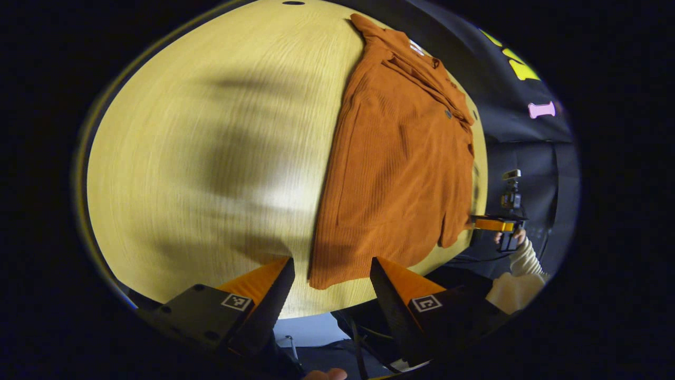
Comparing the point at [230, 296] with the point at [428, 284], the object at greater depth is the point at [428, 284].
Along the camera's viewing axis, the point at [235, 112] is 0.11 m out.
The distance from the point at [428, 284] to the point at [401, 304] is 0.03 m.
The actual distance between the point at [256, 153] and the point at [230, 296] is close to 0.12 m.
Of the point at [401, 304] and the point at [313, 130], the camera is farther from the point at [313, 130].
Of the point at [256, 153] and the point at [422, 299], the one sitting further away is the point at [256, 153].
